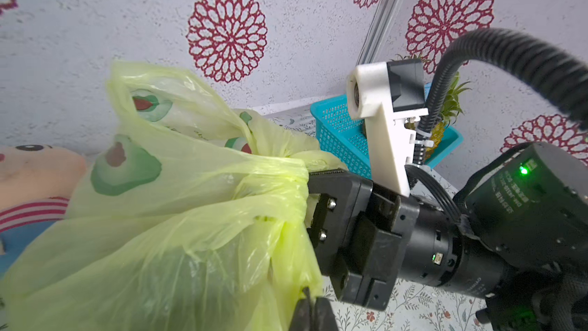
Ignoring sideways offset, the plush doll is ahead of the fingertips along the gripper's axis by 19.1 cm.
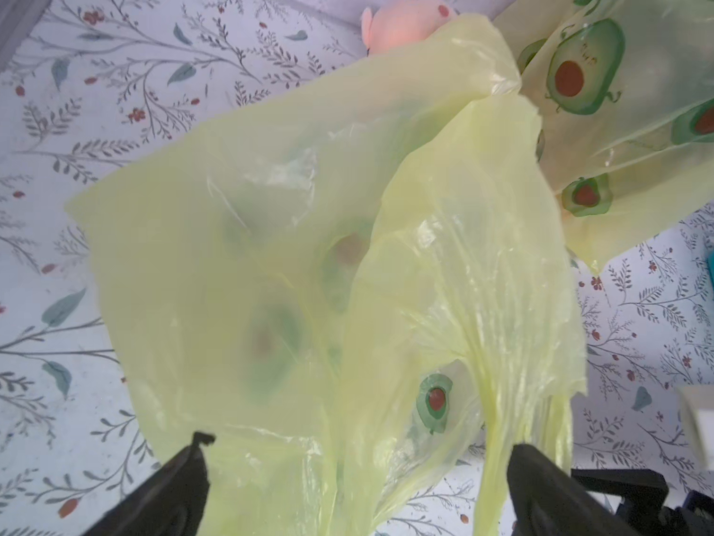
Ignoring sideways offset, the yellow bag at (674, 91) is ahead of the fingertips along the gripper's axis by 18.9 cm.
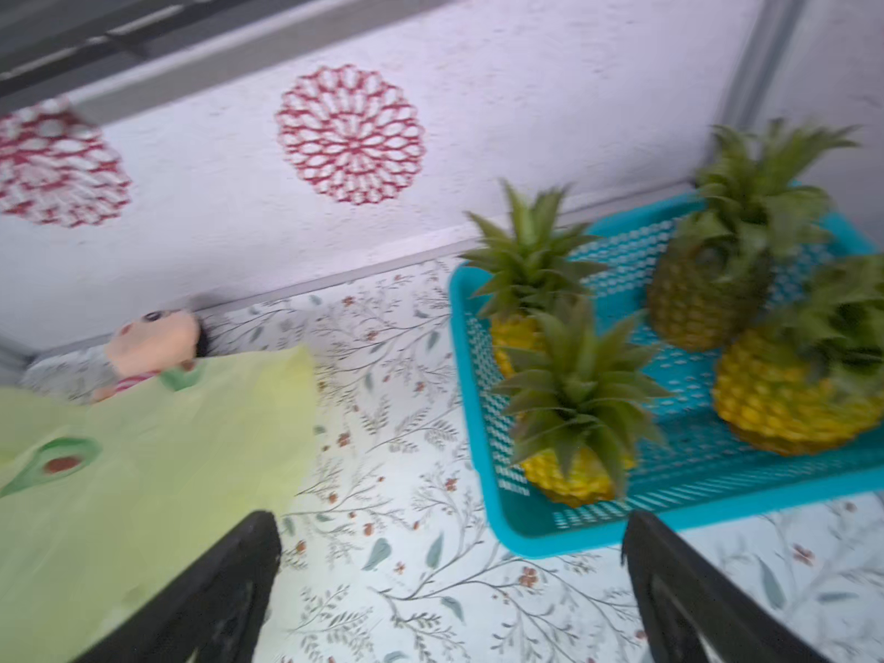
Ignoring sideways offset, the pineapple at (713, 277) is ahead of the fingertips along the gripper's axis by 22.8 cm.
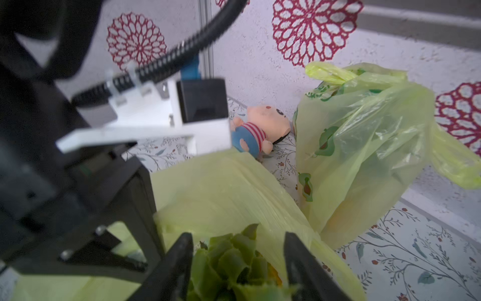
Ignoring sideways offset, the plush doll is ahead of the fingertips along the gripper's axis by 32.8 cm.
